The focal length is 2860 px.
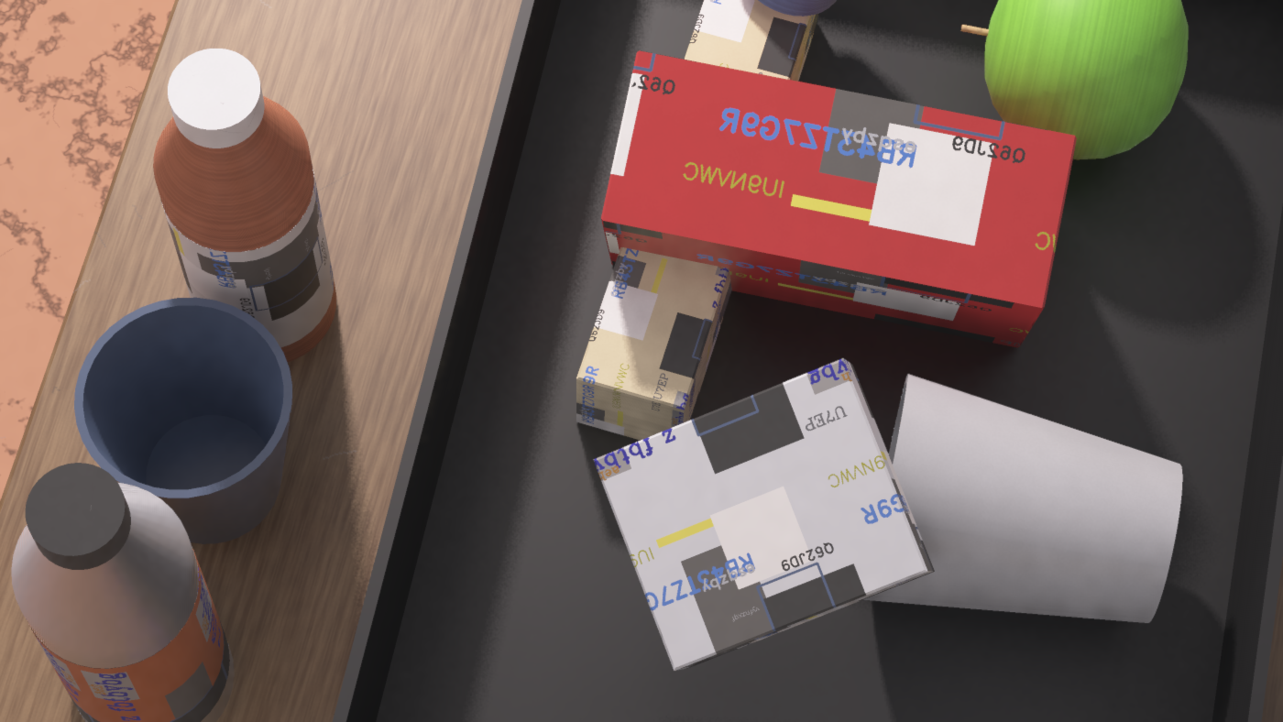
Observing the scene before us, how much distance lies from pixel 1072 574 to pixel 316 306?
291 mm

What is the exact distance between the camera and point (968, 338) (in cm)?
107.8

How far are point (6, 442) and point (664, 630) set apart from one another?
2.864 feet

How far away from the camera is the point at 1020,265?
0.99m

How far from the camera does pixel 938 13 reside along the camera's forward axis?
1.13 meters

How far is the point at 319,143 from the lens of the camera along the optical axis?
3.636 ft

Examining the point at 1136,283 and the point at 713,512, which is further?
the point at 1136,283

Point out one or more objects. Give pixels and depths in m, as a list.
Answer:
- cup [190,412]: 1.055 m

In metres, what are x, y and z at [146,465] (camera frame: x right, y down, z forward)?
(-0.182, 0.038, 1.049)

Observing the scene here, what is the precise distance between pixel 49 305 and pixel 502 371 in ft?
2.51

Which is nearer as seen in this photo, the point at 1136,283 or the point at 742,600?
the point at 742,600

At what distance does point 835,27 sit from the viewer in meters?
1.13

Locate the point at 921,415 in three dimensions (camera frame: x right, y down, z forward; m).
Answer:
(0.096, 0.019, 0.981)

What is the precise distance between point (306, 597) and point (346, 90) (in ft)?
0.68

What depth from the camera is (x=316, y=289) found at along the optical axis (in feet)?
3.41

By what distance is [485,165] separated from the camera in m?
1.02

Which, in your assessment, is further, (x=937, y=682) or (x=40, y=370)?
(x=40, y=370)

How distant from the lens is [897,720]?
101.9cm
